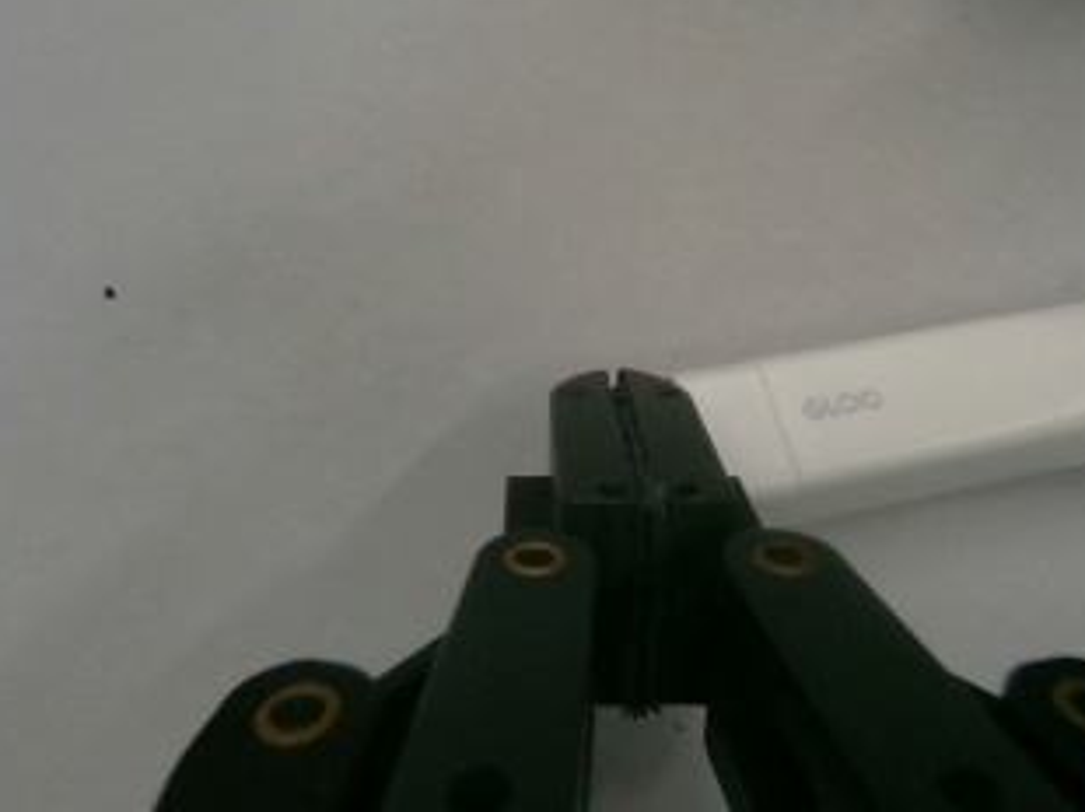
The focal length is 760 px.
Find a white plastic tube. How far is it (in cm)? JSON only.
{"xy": [862, 425], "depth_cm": 8.9}
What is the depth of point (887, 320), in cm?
12.6
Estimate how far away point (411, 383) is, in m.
0.117
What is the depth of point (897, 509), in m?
0.108
